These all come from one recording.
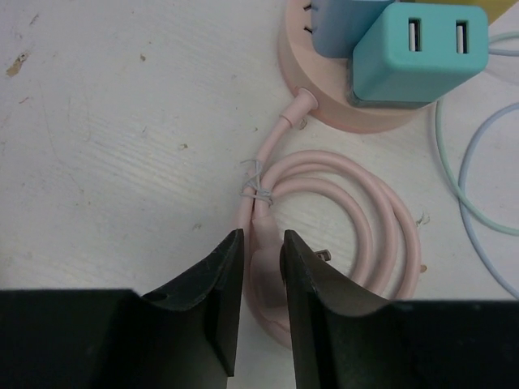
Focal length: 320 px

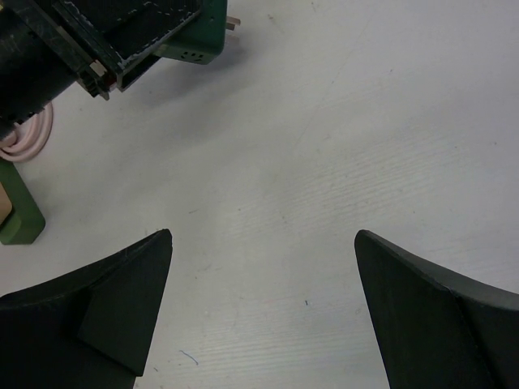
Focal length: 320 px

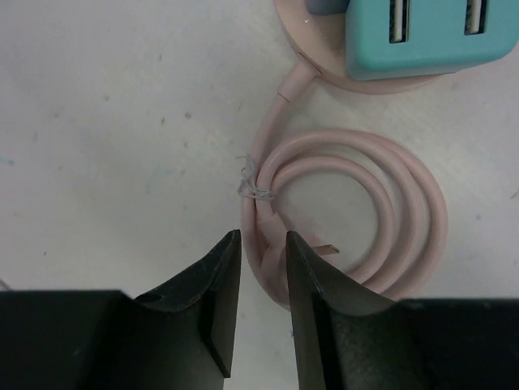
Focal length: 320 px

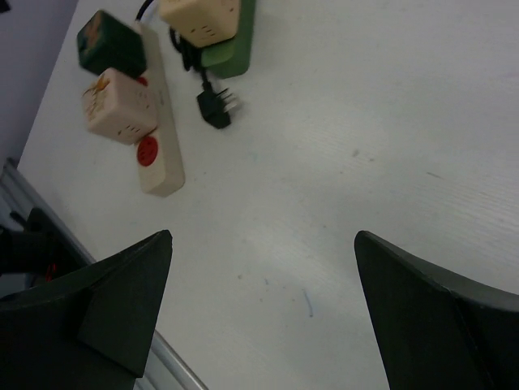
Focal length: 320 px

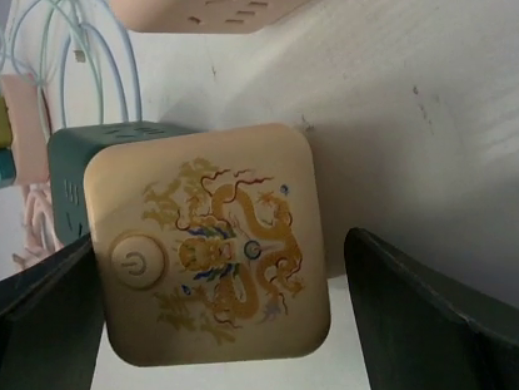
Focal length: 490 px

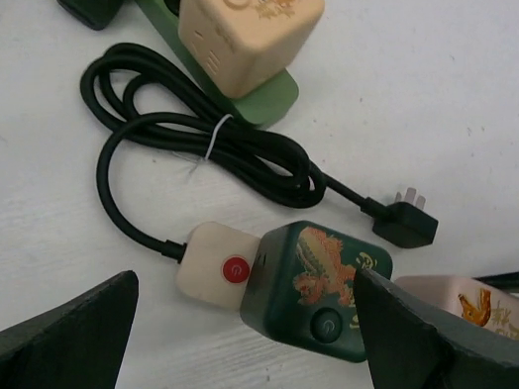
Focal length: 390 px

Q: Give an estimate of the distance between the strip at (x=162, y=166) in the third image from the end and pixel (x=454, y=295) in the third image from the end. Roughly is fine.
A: approximately 33 centimetres
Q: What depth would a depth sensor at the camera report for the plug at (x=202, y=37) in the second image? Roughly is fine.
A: approximately 25 centimetres
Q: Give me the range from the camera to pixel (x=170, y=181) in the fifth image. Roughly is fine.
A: approximately 12 centimetres
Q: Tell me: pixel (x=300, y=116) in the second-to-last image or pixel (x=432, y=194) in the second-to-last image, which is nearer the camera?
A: pixel (x=432, y=194) in the second-to-last image
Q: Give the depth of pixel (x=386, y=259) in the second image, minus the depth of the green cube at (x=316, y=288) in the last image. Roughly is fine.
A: -6 centimetres
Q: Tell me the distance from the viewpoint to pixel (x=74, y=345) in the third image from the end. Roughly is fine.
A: approximately 8 centimetres
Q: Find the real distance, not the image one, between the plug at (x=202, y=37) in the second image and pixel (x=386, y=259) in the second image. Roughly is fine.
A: approximately 22 centimetres
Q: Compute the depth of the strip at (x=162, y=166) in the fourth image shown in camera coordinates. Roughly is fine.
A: approximately 36 centimetres
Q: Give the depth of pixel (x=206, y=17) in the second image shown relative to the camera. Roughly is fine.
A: approximately 25 centimetres
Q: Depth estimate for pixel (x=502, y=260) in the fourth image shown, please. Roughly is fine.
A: approximately 21 centimetres
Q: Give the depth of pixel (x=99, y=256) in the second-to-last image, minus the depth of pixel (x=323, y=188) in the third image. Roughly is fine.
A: -5 centimetres
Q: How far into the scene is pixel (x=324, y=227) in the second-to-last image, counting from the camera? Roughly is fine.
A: approximately 17 centimetres
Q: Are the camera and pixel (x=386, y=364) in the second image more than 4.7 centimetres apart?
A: yes
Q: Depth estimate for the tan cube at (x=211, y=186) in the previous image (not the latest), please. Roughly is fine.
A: approximately 12 centimetres
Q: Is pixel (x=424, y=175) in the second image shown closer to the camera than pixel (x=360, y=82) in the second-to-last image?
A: no
